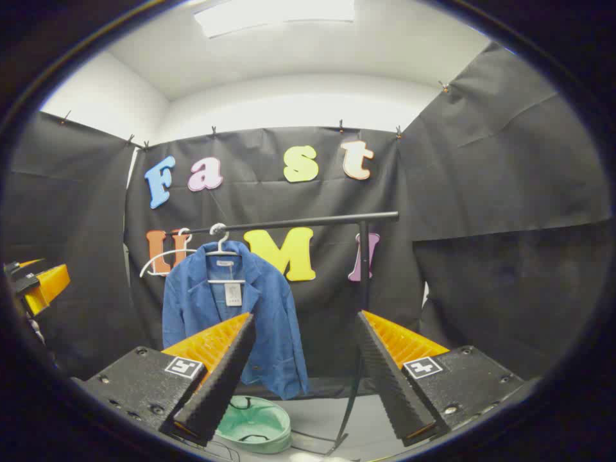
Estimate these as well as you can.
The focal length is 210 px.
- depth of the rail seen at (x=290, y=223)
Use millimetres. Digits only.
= 447
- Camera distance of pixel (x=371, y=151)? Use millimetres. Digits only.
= 1121
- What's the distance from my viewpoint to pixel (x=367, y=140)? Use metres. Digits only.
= 1.138
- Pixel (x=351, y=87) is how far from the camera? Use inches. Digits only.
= 54.9
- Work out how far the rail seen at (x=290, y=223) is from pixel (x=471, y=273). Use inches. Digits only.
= 28.2
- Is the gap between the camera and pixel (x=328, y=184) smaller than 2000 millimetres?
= Yes
